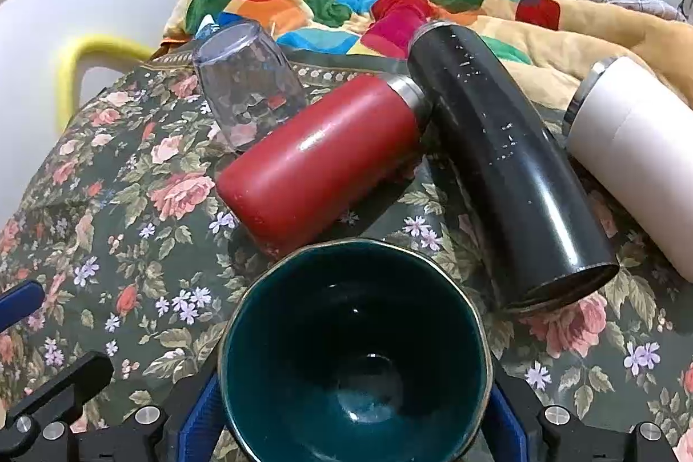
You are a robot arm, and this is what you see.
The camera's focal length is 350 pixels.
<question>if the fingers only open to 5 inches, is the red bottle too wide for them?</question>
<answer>Nope.</answer>
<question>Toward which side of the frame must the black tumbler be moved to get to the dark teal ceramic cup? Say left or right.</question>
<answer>Left.</answer>
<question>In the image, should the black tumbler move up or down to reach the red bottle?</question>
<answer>Up.</answer>
